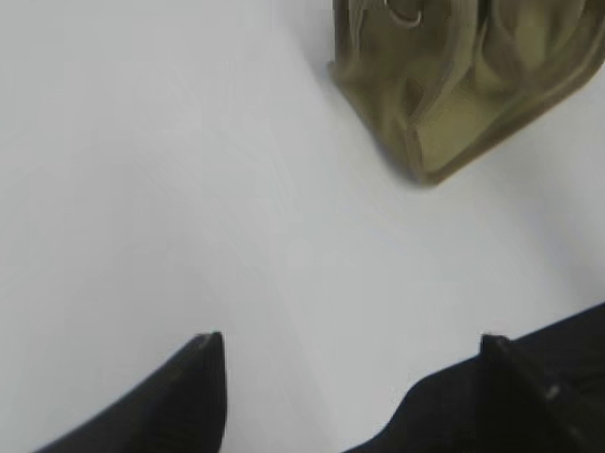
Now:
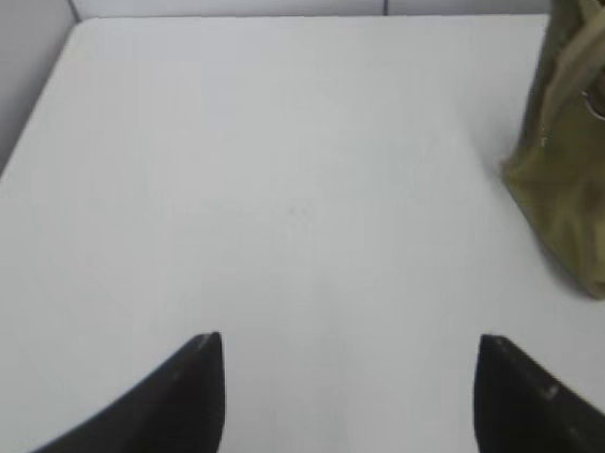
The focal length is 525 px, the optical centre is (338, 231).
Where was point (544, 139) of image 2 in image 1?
[359, 42]
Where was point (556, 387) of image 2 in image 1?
on the gripper
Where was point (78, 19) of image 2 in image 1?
out of view
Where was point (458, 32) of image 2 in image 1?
out of view
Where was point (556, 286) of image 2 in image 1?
[396, 182]
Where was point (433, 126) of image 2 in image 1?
[253, 34]
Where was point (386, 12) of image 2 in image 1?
out of view
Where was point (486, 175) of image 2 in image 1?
[316, 80]
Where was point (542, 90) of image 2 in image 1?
out of view
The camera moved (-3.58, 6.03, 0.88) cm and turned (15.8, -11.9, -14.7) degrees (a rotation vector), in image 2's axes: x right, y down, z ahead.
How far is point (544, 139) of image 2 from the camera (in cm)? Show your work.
Same point in image 1: (359, 42)
Lens distortion: small
With the camera's turn undone = (359, 42) rotated by (-15.8, 11.9, 14.7) degrees = (495, 214)
Disparity in y = 214 - 139 = 75 px
Pixels from centre = 214 - 231 = -17 px
Depth = (focal length × move down - pixels from centre × move ahead) / disparity = (525 × 6.03 - (-17) × 0.88) / 75 = (3165.75 - (-14.96)) / 75 = 3180.71 / 75 = 42.4 cm
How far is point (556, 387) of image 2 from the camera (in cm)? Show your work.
Same point in image 1: it moves with the camera, so can't triangulate
Estimated depth ≈ 9.3 cm
